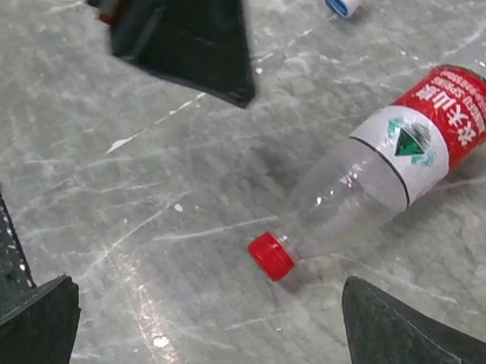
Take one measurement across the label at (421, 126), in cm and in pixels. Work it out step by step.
Real size ≈ 5.7 cm
Edge pixels: (399, 98), (453, 166)
Size in pixels = √((453 − 399)² + (166 − 98)²) = 87 px
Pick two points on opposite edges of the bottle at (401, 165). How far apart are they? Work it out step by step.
Real size ≈ 6.1 cm
Edge pixels: (364, 121), (424, 192)
Size in pixels = √((424 − 364)² + (192 − 121)²) = 93 px
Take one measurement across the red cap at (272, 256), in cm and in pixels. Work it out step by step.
Real size ≈ 3.1 cm
Edge pixels: (255, 238), (287, 273)
Size in pixels = √((287 − 255)² + (273 − 238)²) = 47 px
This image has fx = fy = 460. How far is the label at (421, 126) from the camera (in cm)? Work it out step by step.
Depth = focal length × real size / size in pixels = 460 × 5.7 / 87 = 30.1 cm
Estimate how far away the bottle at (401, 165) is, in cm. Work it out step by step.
Depth = focal length × real size / size in pixels = 460 × 6.1 / 93 = 30.2 cm
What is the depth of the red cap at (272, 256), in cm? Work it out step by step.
Depth = focal length × real size / size in pixels = 460 × 3.1 / 47 = 30.3 cm
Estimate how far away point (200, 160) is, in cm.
38.6
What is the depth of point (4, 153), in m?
0.43
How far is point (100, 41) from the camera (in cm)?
45.5
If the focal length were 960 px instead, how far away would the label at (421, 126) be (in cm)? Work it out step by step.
Depth = focal length × real size / size in pixels = 960 × 5.7 / 87 = 62.9 cm
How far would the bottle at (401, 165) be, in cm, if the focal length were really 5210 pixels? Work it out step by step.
Depth = focal length × real size / size in pixels = 5210 × 6.1 / 93 = 341.7 cm
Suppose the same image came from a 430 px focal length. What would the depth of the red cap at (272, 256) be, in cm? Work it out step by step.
Depth = focal length × real size / size in pixels = 430 × 3.1 / 47 = 28.4 cm
